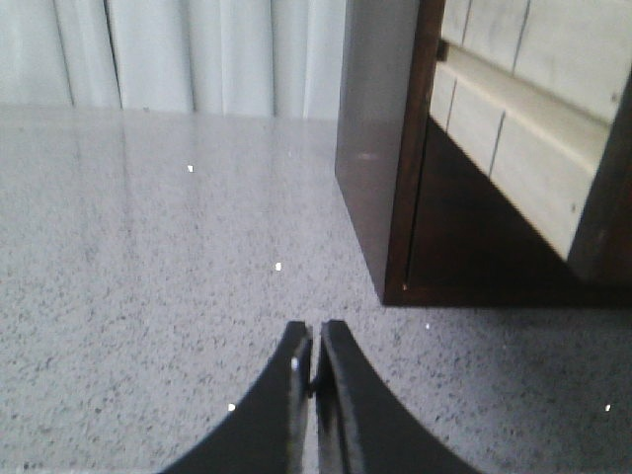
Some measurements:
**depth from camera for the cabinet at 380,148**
30.0 cm

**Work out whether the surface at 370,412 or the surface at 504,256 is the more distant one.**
the surface at 504,256

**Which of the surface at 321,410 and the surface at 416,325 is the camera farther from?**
the surface at 416,325

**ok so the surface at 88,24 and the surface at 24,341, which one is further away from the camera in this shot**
the surface at 88,24

